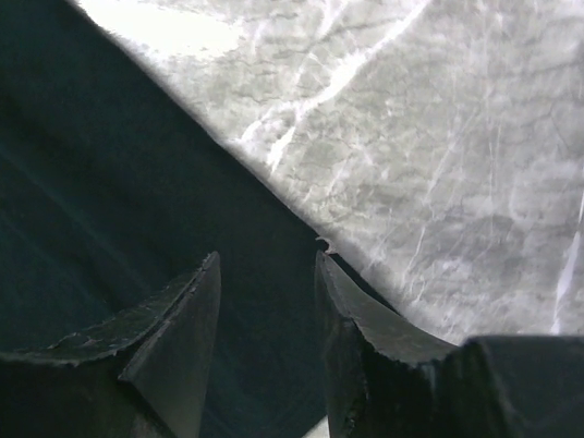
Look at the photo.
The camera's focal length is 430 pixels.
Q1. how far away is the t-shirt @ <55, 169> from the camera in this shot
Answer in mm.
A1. Approx. 219mm.

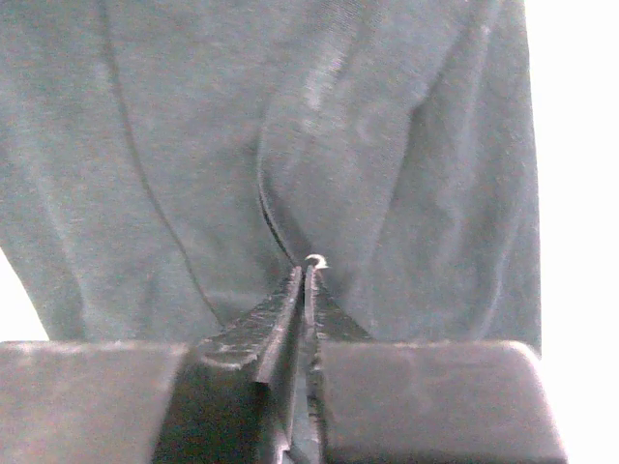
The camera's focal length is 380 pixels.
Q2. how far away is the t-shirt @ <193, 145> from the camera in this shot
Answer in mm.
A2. Approx. 159mm.

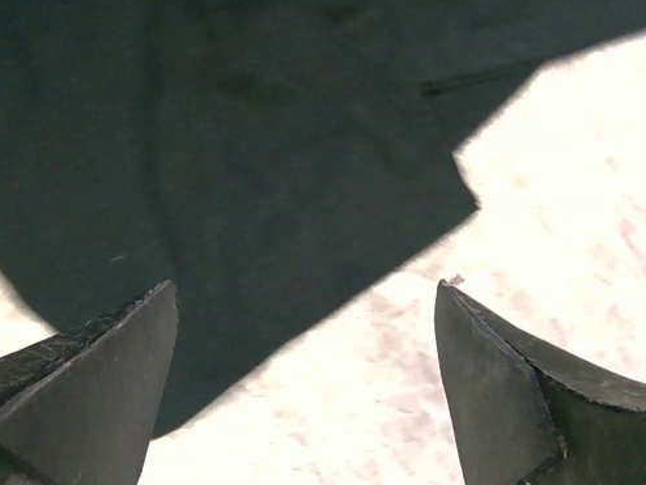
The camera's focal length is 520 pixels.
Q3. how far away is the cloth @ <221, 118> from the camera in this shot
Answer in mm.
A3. Approx. 269mm.

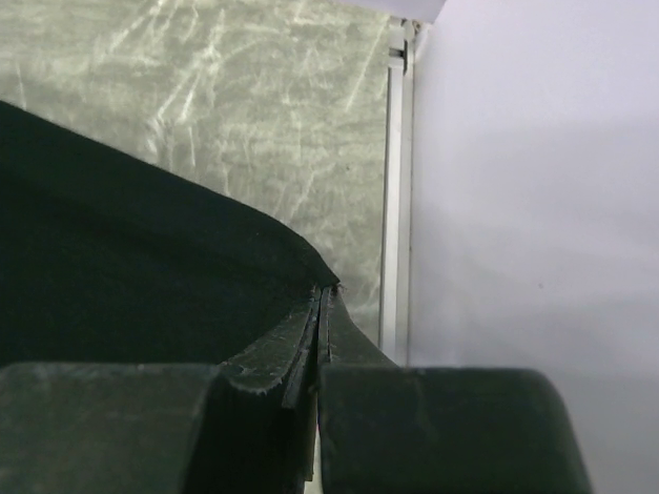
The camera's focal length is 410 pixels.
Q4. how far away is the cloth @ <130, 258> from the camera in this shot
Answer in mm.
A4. Approx. 200mm.

